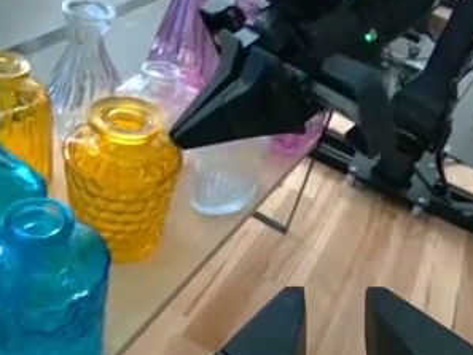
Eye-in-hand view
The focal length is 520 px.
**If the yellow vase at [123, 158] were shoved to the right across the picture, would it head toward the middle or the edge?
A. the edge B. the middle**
B.

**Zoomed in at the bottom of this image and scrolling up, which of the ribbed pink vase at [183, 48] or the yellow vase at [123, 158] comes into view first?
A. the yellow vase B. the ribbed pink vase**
A.

